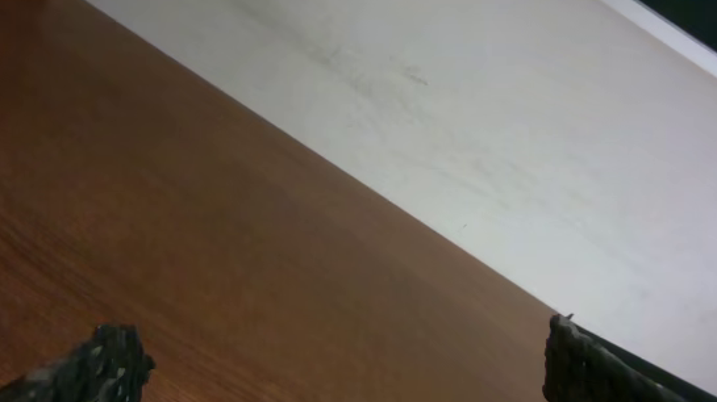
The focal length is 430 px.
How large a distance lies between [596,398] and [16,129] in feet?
1.392

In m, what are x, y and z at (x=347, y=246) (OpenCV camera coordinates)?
(-0.012, 0.050, 0.476)

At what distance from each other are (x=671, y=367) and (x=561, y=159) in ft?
1.255

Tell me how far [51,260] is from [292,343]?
172 millimetres

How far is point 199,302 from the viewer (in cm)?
30.7

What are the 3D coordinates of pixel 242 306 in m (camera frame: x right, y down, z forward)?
(-0.089, 0.081, 0.325)

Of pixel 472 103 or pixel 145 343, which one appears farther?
pixel 472 103

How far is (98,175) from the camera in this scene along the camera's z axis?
350 mm

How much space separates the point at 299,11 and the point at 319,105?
12.7 centimetres

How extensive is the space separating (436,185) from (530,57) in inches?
8.15

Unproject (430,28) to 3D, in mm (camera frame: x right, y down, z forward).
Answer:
(92, -221, 544)

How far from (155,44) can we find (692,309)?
86.6cm

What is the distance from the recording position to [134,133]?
0.422 meters

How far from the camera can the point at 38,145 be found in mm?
339

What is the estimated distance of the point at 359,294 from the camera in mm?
418

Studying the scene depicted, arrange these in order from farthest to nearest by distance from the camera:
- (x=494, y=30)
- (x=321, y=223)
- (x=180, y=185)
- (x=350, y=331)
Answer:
(x=494, y=30), (x=321, y=223), (x=180, y=185), (x=350, y=331)

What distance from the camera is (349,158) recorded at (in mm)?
627

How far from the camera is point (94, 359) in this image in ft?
0.249

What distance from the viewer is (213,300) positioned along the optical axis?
1.035 ft

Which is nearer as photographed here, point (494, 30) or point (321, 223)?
point (321, 223)

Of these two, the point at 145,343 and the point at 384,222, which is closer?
the point at 145,343

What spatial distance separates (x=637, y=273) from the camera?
614mm

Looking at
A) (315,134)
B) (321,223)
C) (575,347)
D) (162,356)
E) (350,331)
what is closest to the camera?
(575,347)
